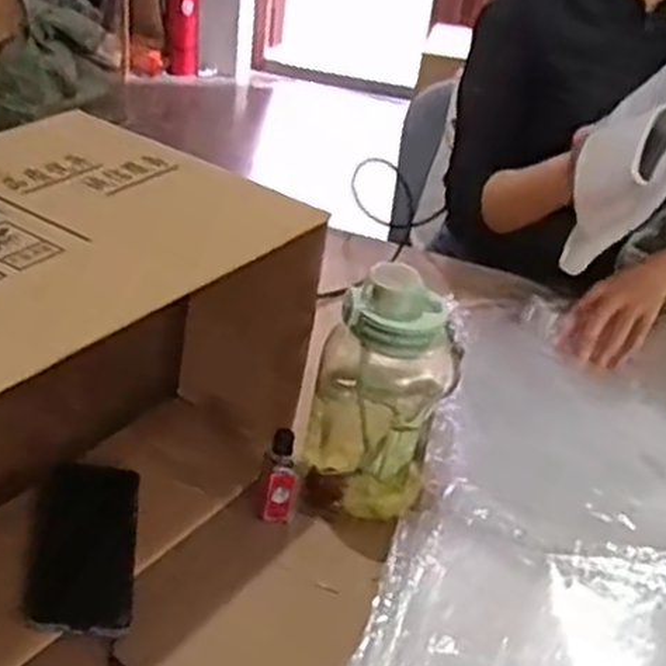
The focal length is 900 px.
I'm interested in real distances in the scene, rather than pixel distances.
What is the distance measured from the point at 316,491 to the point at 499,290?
486 millimetres

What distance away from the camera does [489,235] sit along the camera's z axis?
1264 mm

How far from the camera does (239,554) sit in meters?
0.729

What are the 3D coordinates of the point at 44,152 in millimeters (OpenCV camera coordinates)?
(-228, -140, 714)

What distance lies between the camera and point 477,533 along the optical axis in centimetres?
69.0

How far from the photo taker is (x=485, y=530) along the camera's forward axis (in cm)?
69.4

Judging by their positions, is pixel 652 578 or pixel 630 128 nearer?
pixel 652 578

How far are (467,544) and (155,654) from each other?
24.7 centimetres

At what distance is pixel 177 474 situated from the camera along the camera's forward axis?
810 millimetres

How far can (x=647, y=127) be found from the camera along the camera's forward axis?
943mm

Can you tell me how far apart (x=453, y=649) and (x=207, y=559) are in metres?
0.207

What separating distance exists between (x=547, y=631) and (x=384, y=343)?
240 mm

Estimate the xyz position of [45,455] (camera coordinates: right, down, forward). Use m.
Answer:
(-0.240, 0.102, 0.728)

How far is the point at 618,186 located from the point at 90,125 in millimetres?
516

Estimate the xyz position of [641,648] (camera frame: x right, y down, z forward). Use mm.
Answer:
(214, 222, 641)

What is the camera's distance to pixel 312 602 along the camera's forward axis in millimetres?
708

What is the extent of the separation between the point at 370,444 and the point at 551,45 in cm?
64.0

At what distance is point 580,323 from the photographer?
1076 millimetres

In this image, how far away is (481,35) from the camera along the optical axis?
124.7 cm
